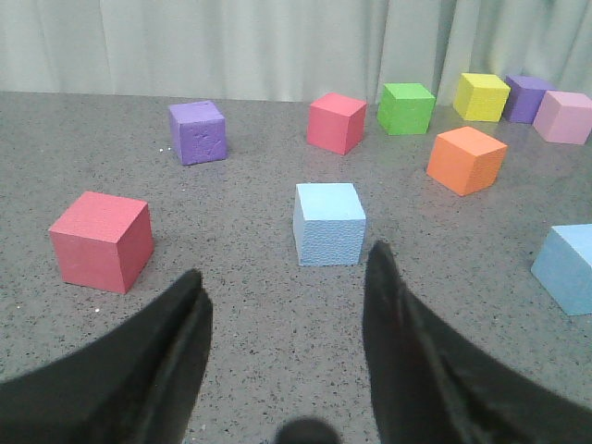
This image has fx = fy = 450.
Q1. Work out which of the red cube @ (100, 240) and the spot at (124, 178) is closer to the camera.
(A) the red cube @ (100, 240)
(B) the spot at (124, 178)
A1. A

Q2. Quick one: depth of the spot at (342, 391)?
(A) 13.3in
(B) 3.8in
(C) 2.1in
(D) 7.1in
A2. A

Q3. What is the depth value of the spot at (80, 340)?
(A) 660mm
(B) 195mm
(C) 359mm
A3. C

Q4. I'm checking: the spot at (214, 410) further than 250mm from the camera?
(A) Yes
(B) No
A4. A

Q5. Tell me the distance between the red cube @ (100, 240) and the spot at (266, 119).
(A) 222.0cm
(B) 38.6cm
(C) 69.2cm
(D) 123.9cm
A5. B

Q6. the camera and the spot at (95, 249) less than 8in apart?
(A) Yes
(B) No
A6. B

